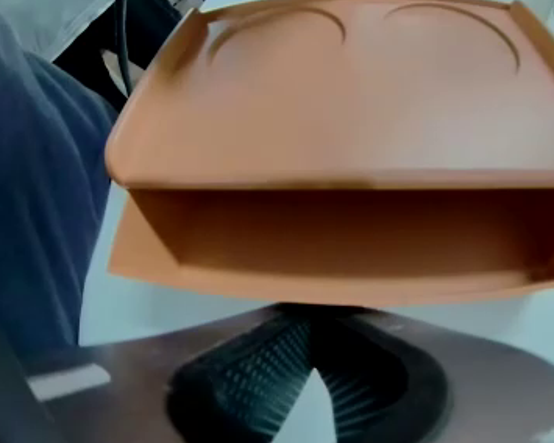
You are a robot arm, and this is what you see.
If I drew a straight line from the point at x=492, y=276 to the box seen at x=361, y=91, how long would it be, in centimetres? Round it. about 12 centimetres
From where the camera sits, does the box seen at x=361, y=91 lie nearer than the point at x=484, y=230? yep
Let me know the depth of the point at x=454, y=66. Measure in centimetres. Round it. about 8 centimetres
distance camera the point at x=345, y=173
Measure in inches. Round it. about 3 inches
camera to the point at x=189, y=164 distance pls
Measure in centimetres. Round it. about 10 centimetres
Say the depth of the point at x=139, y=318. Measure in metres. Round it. about 0.17 metres
